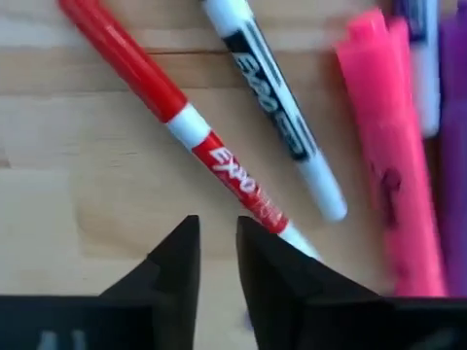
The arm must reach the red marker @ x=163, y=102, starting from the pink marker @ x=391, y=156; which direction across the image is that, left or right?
left
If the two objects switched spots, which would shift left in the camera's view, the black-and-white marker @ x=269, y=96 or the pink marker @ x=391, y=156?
the pink marker
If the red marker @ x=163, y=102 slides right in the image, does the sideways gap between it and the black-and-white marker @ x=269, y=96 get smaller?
yes
